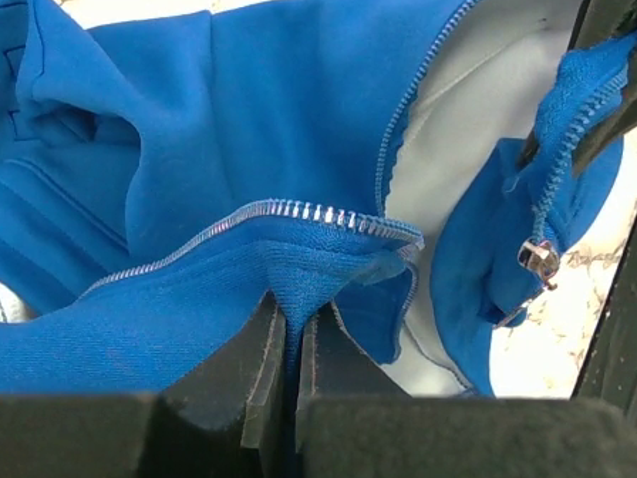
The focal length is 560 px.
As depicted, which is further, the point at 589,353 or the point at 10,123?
the point at 589,353

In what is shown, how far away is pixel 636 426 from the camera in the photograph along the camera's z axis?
423mm

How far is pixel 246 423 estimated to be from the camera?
0.220 feet

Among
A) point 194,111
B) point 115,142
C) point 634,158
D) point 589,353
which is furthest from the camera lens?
point 634,158

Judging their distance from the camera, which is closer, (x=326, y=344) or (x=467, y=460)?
(x=467, y=460)

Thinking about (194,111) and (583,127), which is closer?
(583,127)

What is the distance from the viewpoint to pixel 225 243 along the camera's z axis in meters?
0.151

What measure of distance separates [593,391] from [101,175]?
38.8 centimetres

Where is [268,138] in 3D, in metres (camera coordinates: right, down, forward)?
(-0.030, -0.060, 0.333)

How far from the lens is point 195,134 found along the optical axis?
277mm

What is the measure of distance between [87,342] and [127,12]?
1.185 ft

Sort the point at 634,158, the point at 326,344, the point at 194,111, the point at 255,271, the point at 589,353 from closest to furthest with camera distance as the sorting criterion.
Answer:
the point at 326,344
the point at 255,271
the point at 194,111
the point at 589,353
the point at 634,158

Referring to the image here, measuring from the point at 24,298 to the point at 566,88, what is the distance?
27.6cm

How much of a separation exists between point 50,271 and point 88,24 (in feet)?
0.741

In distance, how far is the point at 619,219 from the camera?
0.472 metres

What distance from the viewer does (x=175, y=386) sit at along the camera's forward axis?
0.275 ft

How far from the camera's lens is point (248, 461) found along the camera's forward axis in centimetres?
6.3

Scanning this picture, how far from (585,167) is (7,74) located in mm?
311

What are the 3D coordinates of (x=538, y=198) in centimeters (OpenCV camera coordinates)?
(6.6, -1.2, 16.5)

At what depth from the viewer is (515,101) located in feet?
0.792

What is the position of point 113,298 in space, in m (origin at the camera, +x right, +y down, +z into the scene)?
(-0.067, 0.019, 0.182)

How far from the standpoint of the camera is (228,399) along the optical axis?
0.078 metres

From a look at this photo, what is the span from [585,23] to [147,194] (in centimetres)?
20.3
